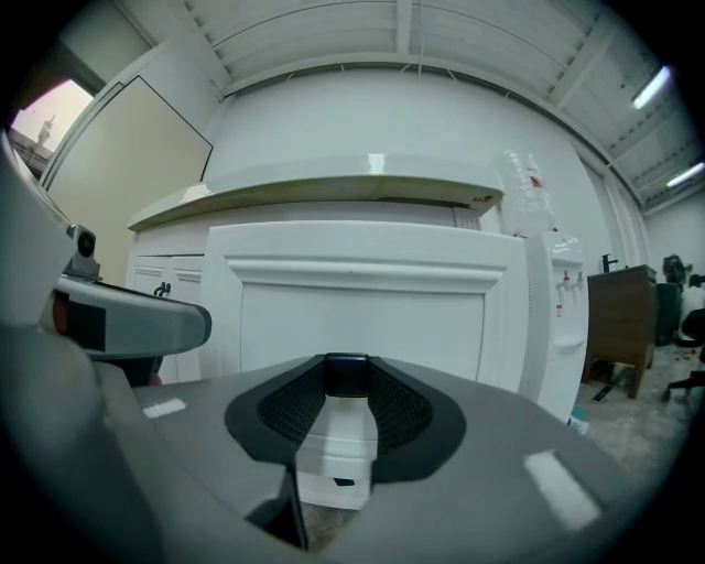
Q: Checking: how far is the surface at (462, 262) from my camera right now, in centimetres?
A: About 11.4 centimetres.
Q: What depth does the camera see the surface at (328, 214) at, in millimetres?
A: Close to 248 millimetres.
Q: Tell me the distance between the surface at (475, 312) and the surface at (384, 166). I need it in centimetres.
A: About 20.3 centimetres.
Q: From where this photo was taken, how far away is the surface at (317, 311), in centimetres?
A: Looks like 12.4 centimetres.
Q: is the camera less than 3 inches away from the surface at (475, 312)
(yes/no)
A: no
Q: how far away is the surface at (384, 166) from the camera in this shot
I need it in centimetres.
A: 19.7 centimetres from the camera.
